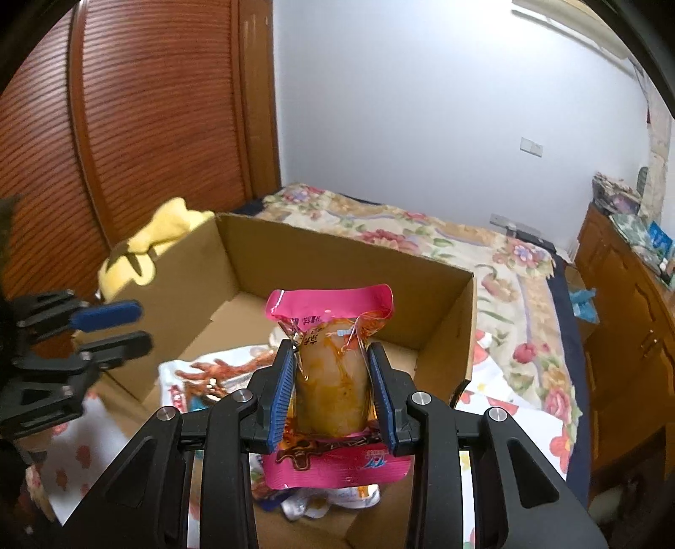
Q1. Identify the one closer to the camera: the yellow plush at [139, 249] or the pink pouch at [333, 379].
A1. The pink pouch is closer.

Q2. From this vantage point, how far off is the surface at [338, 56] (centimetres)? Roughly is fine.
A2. Around 133 centimetres.

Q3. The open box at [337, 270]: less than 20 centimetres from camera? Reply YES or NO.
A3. NO

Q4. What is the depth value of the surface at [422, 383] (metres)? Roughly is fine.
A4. It's about 0.22 metres away.

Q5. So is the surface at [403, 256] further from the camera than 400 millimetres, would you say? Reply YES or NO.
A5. NO

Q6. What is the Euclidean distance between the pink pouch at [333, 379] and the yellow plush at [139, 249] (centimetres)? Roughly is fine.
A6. Looks like 66 centimetres.

